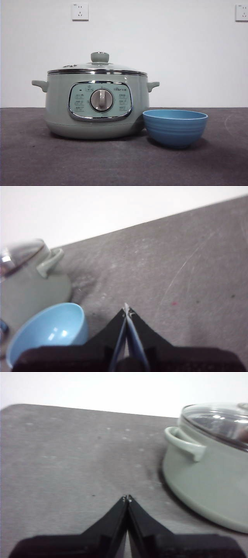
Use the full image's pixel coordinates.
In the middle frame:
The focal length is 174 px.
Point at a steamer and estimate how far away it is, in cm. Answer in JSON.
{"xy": [30, 283], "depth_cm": 30.3}
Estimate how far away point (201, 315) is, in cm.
26.5
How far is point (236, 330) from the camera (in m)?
0.23
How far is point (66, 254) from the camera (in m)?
0.72
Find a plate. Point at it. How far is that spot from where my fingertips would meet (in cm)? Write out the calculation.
Where the fingertips would meet: at (126, 312), depth ≈ 13.4 cm
Plate: at (50, 331), depth ≈ 31.0 cm
Ahead = object depth - fingertip depth = 31.0 - 13.4 = 17.6 cm
Right of the fingertips ≈ -13.5 cm
Down from the fingertips ≈ 6.9 cm
Distance = √(ahead² + right² + down²) = √(17.6² + (-13.5)² + 6.9²) = 23.2 cm
